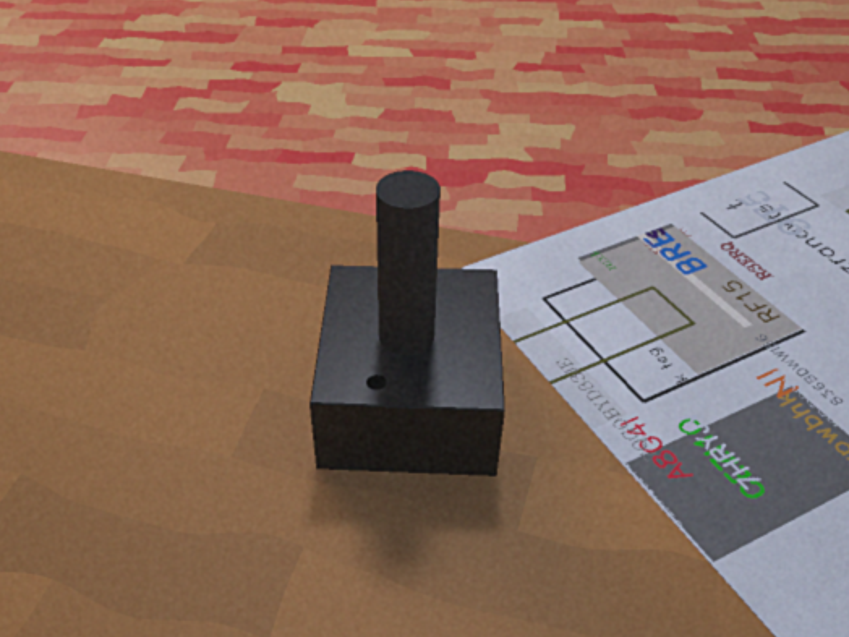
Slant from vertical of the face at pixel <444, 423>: 0 degrees
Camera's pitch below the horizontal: 43 degrees
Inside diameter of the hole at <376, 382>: 0.2 inches
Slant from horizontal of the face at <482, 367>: 0 degrees
